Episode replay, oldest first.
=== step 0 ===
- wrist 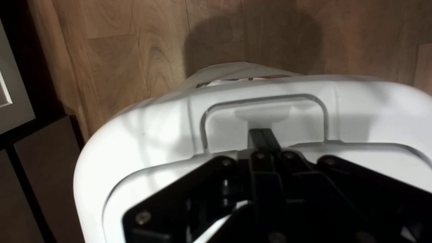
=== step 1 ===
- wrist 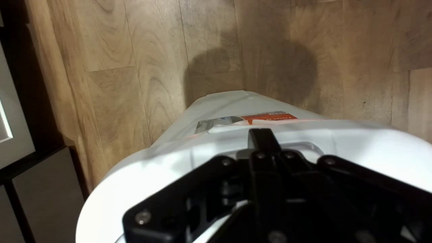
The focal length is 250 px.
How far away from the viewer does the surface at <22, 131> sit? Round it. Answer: 61cm
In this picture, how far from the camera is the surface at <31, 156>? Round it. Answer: 62cm
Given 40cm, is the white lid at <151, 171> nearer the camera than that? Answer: yes
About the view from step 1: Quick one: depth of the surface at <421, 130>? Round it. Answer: 79cm
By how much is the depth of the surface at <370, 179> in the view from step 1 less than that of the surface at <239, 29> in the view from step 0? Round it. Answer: 60cm
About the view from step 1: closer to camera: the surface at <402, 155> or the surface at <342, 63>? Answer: the surface at <402, 155>
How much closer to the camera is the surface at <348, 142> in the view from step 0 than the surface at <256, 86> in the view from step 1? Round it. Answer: 57cm
